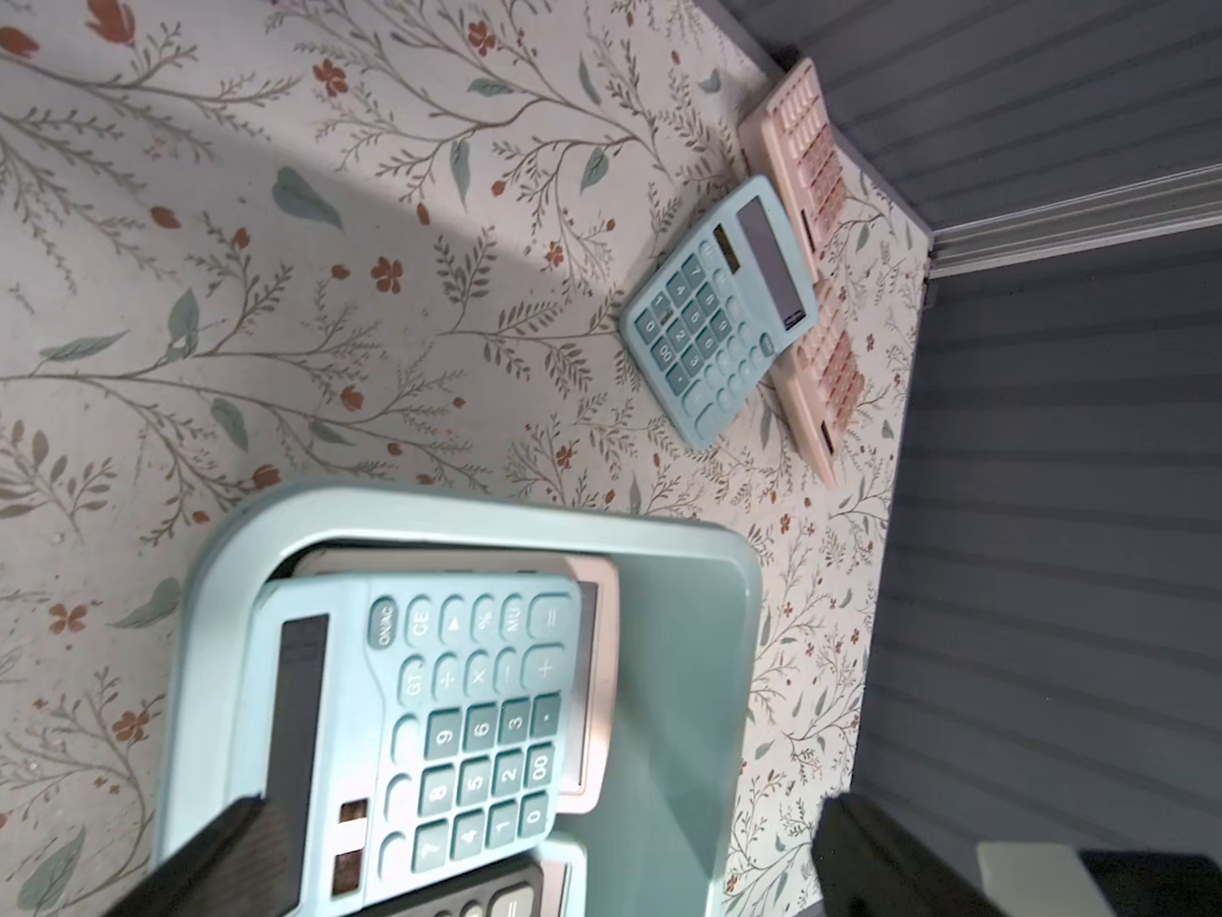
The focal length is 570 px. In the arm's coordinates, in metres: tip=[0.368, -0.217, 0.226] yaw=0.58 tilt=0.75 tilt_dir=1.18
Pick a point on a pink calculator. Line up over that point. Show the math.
Pink calculator: at (600, 697)
Spot straight below the gripper: (325, 640)
Offset right in the picture ≈ 0.127 m
Offset up in the picture ≈ -0.049 m
Picture right, in the arm's axes = (cos(yaw), sin(yaw)) = (cos(0.58), sin(0.58)) = (0.836, 0.548)
Picture up, in the arm's axes = (-sin(yaw), cos(yaw)) = (-0.548, 0.836)
Move = offset right · picture right + offset up · picture up = 0.127 · (0.836, 0.548) + (-0.049) · (-0.548, 0.836) = (0.133, 0.029) m
New position = tip + move = (0.368, -0.217) + (0.133, 0.029) = (0.501, -0.188) m
Length of the move = √(0.133² + 0.029²) = 0.136 m
Lined up to begin with (within 0.02 m)? 0.136 ≥ 0.02, so no
